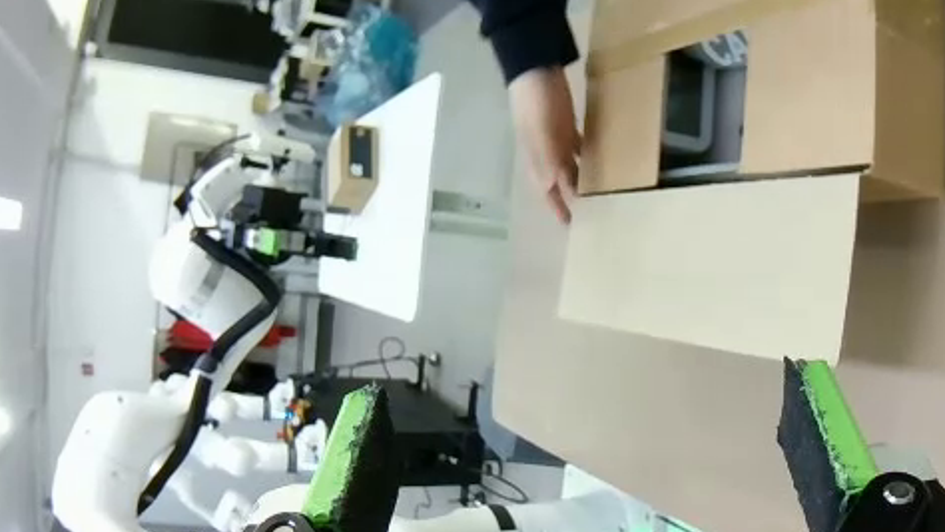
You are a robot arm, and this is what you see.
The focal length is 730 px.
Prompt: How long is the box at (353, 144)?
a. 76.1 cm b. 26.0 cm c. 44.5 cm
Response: b. 26.0 cm

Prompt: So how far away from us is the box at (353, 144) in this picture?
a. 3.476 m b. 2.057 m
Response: b. 2.057 m

